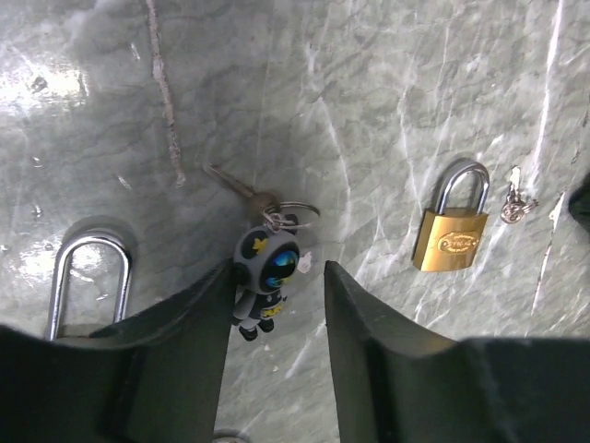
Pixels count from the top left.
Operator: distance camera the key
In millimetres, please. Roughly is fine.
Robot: Looks like 140 millimeters.
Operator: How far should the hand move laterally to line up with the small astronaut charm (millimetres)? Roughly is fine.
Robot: 5 millimeters left, roughly.
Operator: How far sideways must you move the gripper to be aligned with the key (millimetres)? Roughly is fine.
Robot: My estimate is 16 millimeters left.
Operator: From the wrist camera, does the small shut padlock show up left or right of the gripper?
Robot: Right!
